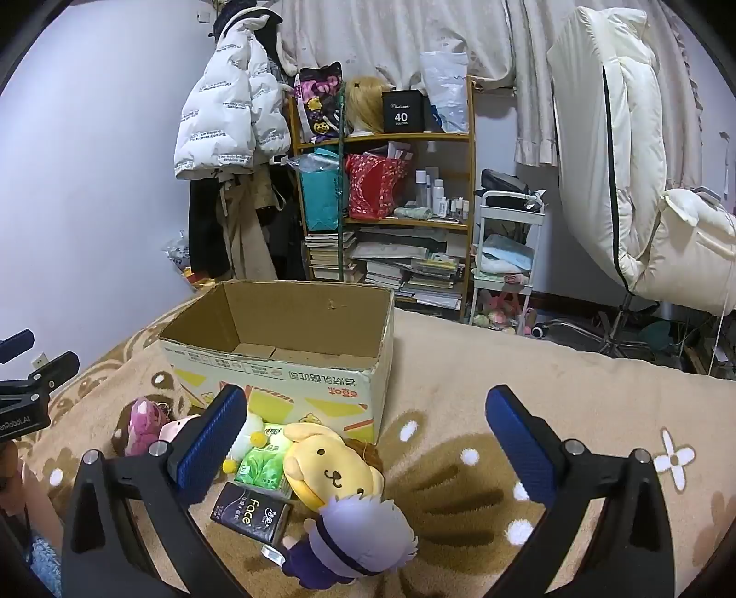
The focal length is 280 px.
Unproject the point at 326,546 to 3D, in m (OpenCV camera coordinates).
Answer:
(-0.028, 0.163, 0.140)

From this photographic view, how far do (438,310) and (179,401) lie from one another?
1013mm

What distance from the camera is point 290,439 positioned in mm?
232

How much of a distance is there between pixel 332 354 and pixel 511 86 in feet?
3.800

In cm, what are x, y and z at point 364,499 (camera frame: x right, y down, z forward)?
(-0.2, 14.2, 17.3)

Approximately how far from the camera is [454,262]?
3.472 ft

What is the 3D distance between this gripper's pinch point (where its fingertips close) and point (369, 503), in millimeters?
114

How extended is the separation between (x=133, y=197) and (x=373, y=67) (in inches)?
47.01

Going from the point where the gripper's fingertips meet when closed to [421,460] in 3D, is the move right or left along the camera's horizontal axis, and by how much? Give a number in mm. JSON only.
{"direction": "right", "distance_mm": 53}

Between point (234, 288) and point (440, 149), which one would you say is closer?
point (234, 288)

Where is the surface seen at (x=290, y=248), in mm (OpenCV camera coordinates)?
(-359, -268, 1284)

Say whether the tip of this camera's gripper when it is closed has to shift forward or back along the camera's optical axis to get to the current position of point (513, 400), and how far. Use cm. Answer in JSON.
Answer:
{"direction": "back", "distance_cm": 4.3}

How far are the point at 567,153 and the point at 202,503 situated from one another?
109.9 centimetres

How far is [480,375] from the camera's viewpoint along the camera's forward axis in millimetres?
348

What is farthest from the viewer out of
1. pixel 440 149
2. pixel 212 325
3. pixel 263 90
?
pixel 440 149

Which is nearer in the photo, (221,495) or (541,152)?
(221,495)

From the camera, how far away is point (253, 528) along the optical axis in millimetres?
174

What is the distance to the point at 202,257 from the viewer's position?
42.60 inches

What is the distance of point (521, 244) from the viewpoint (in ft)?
2.959

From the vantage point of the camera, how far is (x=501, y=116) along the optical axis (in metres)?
0.882

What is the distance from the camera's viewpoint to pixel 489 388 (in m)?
0.326

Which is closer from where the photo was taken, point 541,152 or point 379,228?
point 541,152

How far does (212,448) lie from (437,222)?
100.7cm

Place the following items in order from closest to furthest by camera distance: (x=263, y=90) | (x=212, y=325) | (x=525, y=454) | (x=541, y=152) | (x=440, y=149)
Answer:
(x=525, y=454) → (x=212, y=325) → (x=541, y=152) → (x=263, y=90) → (x=440, y=149)

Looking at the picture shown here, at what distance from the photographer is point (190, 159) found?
2.367 feet

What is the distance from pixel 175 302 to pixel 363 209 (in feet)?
3.340

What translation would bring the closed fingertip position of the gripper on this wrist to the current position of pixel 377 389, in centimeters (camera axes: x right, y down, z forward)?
(0.8, 3.6, 11.1)
